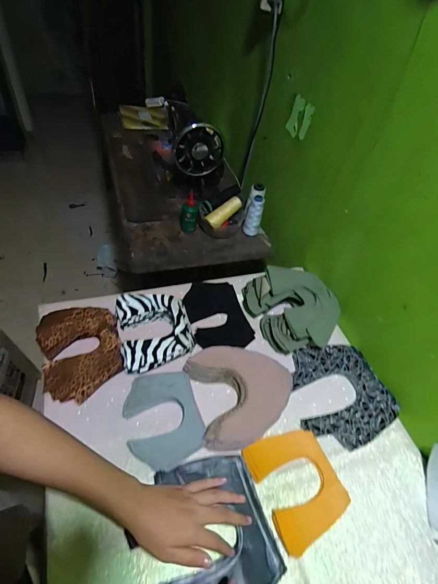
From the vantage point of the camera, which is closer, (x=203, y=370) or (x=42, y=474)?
(x=42, y=474)

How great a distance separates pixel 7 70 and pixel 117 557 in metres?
2.46

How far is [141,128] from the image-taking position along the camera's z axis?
118.7 cm

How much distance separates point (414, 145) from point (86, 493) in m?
0.67

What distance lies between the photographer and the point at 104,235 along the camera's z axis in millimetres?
1798

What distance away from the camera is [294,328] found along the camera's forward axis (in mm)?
636

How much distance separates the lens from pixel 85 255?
170.6 cm

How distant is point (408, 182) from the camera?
1.768 ft

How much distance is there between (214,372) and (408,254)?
395 millimetres

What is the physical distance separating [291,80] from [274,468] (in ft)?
2.76

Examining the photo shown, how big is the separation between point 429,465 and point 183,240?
2.232 feet

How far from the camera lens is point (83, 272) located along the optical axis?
164.1cm

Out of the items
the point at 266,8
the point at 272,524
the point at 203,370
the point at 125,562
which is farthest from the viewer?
the point at 266,8

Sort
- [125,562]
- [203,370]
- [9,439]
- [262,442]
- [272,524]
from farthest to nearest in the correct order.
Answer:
[203,370]
[262,442]
[272,524]
[125,562]
[9,439]

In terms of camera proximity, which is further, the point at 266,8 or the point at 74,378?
the point at 266,8

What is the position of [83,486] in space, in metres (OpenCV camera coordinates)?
(-0.152, 0.218, 0.365)

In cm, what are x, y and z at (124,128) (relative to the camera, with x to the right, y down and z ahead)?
(-33.2, -57.3, 114.0)

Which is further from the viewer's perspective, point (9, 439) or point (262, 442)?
point (262, 442)

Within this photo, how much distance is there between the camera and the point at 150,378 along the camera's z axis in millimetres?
574

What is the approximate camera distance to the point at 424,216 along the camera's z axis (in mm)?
521

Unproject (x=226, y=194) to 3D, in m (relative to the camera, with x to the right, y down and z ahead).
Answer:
(0.020, -0.262, 0.876)

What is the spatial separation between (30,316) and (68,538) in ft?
4.10

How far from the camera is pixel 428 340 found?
541 mm
